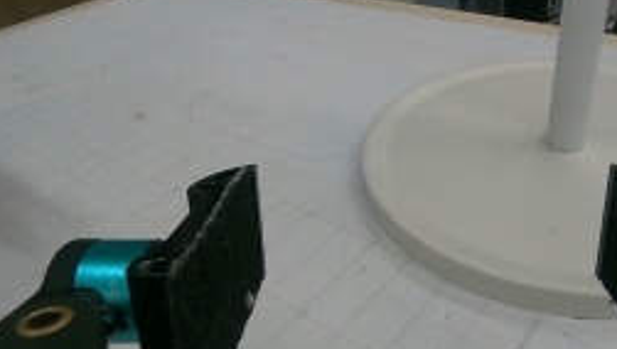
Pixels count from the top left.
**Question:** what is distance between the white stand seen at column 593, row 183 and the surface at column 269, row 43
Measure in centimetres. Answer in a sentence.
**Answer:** The white stand seen at column 593, row 183 and the surface at column 269, row 43 are 30.9 centimetres apart.

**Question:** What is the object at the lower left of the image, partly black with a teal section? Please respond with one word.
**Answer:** Gripper

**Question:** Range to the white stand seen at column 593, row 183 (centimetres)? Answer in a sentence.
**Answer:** The depth of the white stand seen at column 593, row 183 is 22.8 centimetres.

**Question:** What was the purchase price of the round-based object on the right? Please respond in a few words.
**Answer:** The photo cannot show that.

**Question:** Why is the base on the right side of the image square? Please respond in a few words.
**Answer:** It is round, not square.

